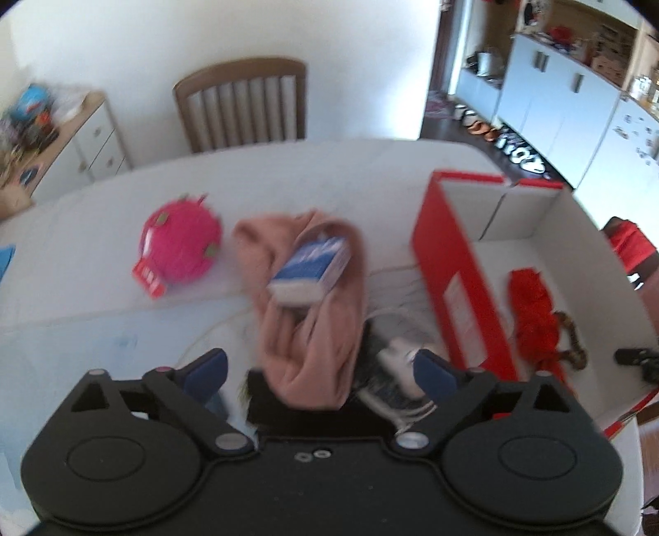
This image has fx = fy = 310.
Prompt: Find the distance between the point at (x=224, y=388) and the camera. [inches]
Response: 10.3 in

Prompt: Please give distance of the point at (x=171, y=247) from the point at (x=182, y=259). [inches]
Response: 0.6 in

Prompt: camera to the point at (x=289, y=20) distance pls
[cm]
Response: 77.1 cm

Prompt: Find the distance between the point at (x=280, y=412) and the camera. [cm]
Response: 24.9 cm

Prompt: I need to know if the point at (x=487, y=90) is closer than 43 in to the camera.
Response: No

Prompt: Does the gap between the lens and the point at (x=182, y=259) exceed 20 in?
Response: No

